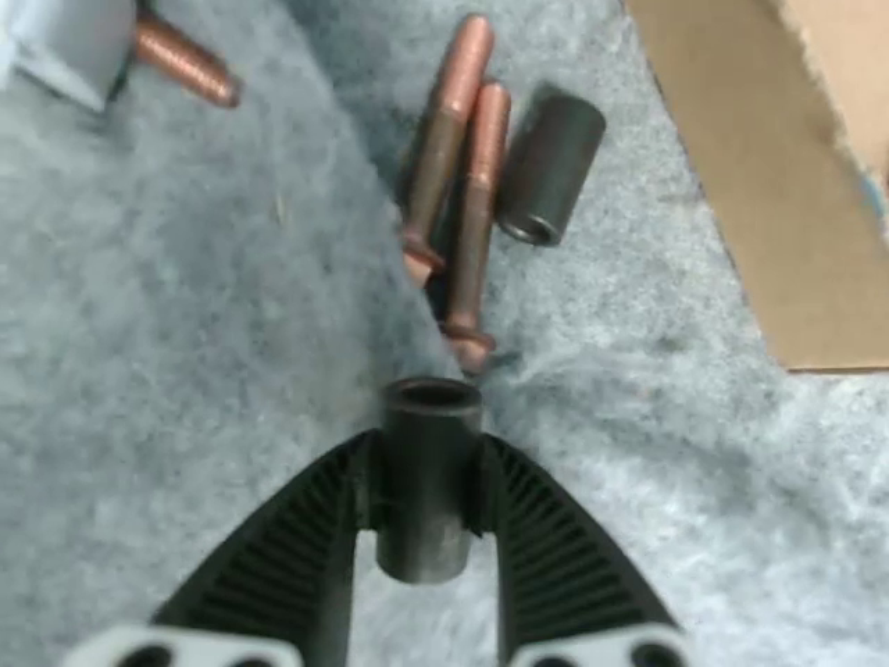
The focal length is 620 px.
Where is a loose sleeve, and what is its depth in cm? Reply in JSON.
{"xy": [552, 167], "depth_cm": 15.6}
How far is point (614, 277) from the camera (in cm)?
17.2
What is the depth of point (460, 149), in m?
0.161
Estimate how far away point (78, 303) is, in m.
0.140
